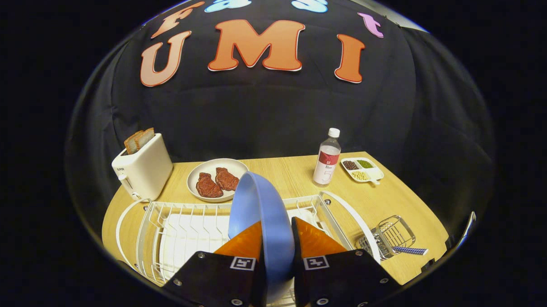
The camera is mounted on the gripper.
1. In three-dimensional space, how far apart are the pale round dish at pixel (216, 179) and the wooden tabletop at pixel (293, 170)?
About 255 millimeters.
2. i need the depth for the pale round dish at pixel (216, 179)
The camera is 415 millimeters from the pale round dish at pixel (216, 179).
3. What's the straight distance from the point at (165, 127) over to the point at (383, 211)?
That's roughly 870 millimeters.
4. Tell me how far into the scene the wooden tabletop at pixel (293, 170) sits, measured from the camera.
504 millimeters or so.
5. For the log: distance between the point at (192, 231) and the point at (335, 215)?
Roughly 341 millimeters in a straight line.
